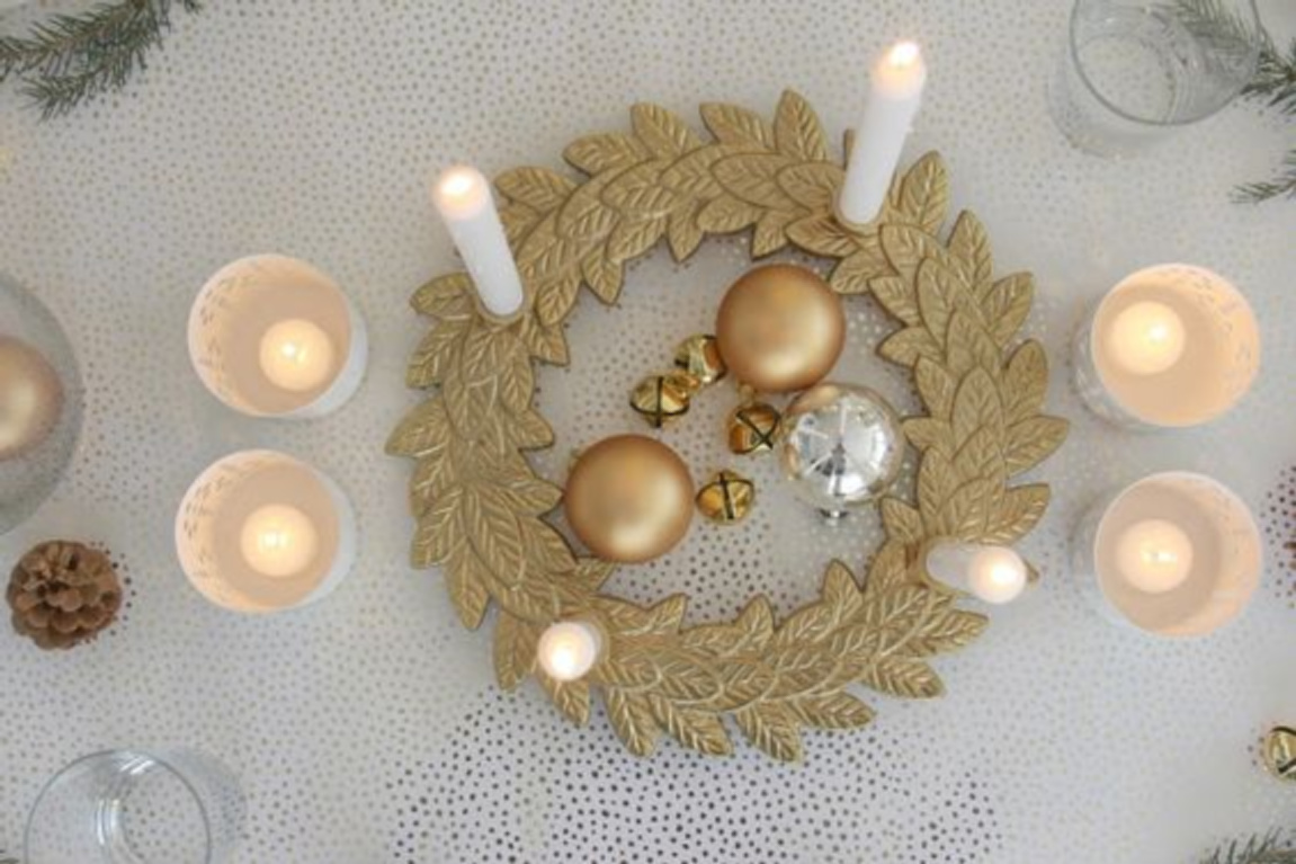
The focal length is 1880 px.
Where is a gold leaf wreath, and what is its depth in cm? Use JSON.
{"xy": [507, 424], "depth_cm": 86.0}
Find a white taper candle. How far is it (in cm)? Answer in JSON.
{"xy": [883, 131], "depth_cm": 77.8}
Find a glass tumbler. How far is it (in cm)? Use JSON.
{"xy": [137, 810], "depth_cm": 86.1}
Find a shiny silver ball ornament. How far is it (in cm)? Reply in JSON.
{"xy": [840, 446], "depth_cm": 82.4}
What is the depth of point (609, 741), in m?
0.860
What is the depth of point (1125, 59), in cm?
88.5
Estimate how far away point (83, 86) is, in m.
0.889
